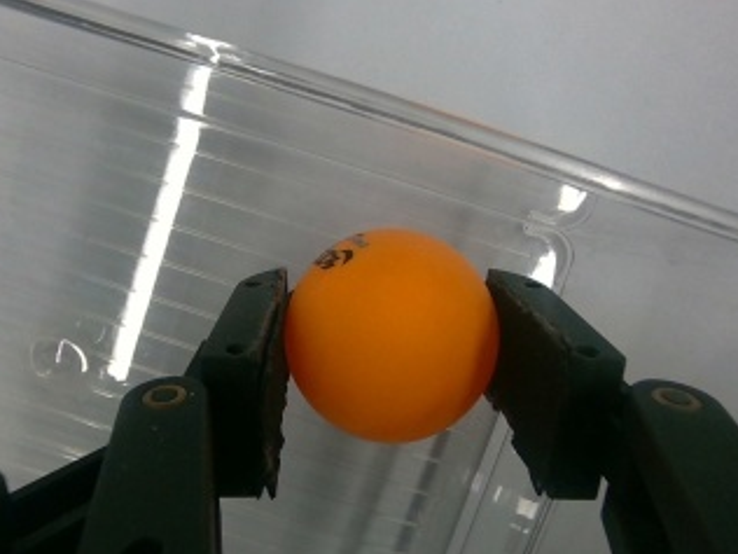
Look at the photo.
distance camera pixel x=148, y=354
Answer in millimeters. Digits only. 147
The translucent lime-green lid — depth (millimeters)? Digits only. translucent lime-green lid not found
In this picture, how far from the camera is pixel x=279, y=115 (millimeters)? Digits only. 138
